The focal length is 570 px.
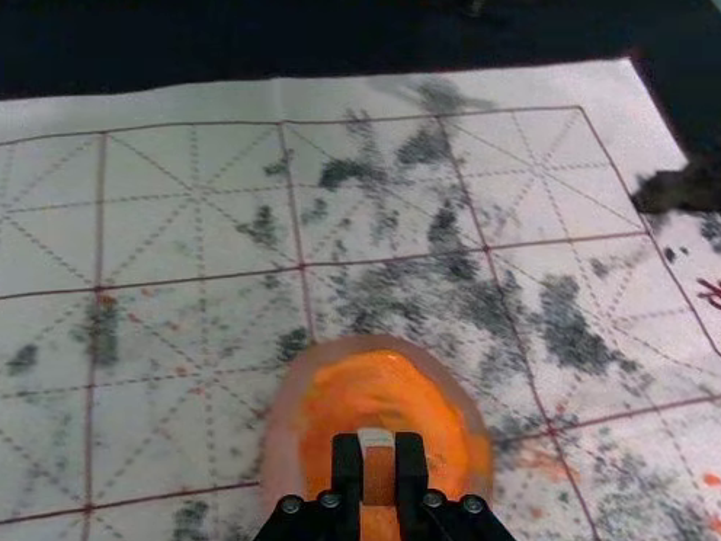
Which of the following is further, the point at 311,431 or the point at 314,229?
the point at 314,229

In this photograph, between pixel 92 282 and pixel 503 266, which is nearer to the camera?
pixel 92 282

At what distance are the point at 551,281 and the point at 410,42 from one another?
0.193 metres

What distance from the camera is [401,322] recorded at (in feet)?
0.909

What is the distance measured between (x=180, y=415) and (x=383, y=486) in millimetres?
126

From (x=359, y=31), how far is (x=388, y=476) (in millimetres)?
322

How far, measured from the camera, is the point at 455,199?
32.0 cm

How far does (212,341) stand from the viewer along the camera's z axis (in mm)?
262

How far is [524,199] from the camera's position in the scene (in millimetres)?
325

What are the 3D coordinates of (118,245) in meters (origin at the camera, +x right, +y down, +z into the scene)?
(-0.120, -0.013, 0.282)

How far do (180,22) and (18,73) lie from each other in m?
0.105

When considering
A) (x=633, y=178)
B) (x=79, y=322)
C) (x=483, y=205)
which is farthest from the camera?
(x=633, y=178)

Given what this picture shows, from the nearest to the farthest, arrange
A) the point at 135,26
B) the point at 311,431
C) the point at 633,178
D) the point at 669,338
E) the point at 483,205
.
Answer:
1. the point at 311,431
2. the point at 669,338
3. the point at 483,205
4. the point at 633,178
5. the point at 135,26

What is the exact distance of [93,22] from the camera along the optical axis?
365mm

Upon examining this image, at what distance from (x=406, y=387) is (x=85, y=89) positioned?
257 mm

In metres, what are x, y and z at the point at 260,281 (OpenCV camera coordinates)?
(-0.049, 0.005, 0.280)

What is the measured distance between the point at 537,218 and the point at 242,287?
6.50 inches

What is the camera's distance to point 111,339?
0.842ft

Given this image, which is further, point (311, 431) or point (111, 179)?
point (111, 179)

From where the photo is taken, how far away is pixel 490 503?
0.224 metres

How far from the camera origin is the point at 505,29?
1.327ft

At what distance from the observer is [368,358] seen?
0.250 m

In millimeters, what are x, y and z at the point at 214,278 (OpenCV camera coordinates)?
(-71, 4, 278)
